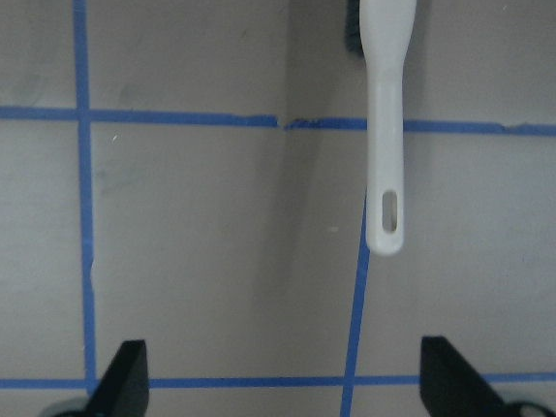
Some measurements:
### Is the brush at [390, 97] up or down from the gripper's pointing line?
Up.

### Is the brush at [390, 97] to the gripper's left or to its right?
Right.

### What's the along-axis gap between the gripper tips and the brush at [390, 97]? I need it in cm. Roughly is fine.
15 cm.

